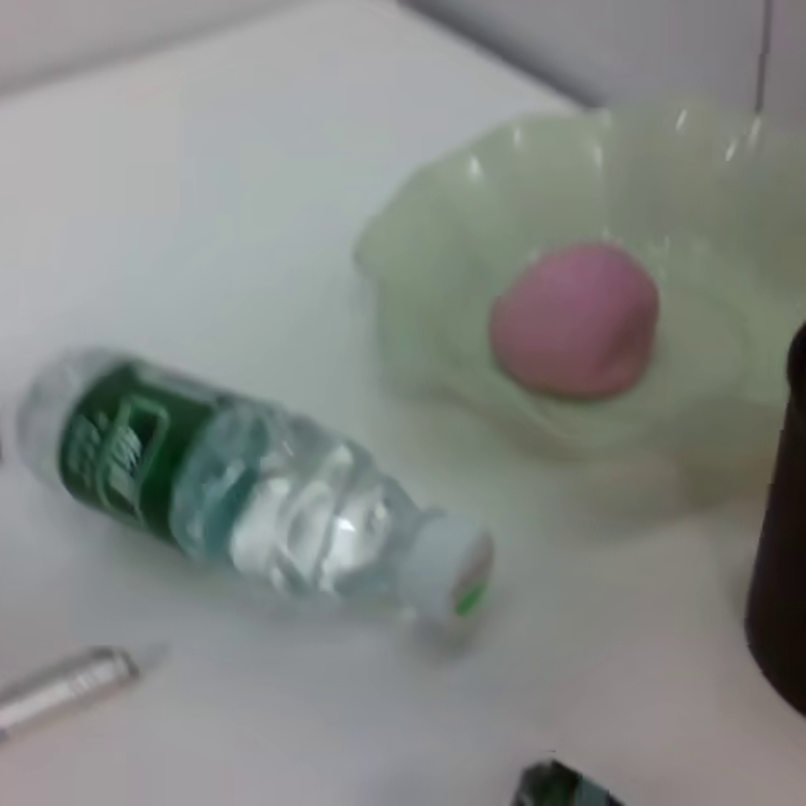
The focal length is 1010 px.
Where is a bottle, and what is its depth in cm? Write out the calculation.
Position in the image: (259, 506)
Endpoints: (226, 568), (287, 409)
Size in pixels = sqrt((287 - 226)^2 + (568 - 409)^2) = 170 px
Real size: about 5.6 cm
Distance = focal length * real size / size in pixels = 1010 * 5.6 / 170 = 33.3 cm
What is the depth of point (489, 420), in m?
0.40
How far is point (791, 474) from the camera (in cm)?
26.1
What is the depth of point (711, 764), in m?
0.29
